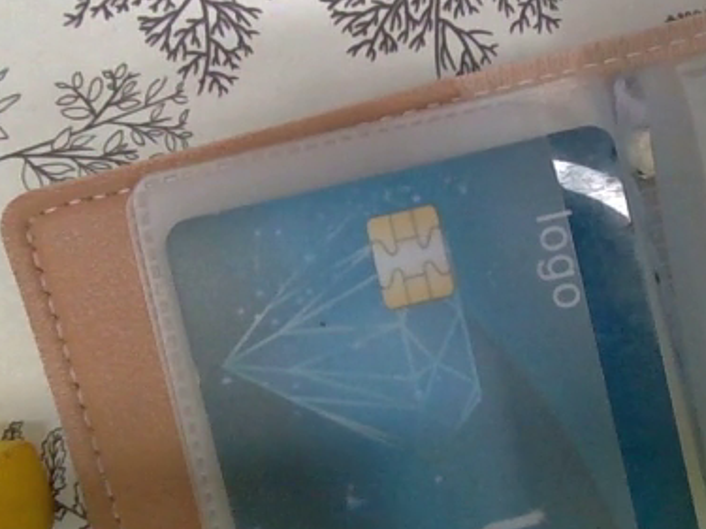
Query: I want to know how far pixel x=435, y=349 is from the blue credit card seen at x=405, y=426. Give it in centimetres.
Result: 1.0 centimeters.
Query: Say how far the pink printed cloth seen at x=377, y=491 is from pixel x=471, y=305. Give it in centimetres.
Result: Not in the image.
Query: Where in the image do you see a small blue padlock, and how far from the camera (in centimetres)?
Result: Not in this picture.
